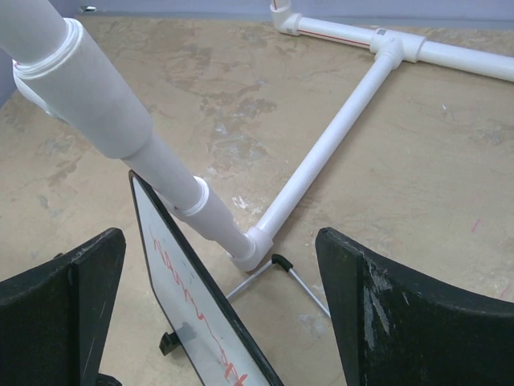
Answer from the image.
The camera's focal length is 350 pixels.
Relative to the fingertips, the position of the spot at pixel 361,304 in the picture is lower.
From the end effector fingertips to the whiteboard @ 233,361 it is 10 centimeters.
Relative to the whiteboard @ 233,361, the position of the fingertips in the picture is higher.
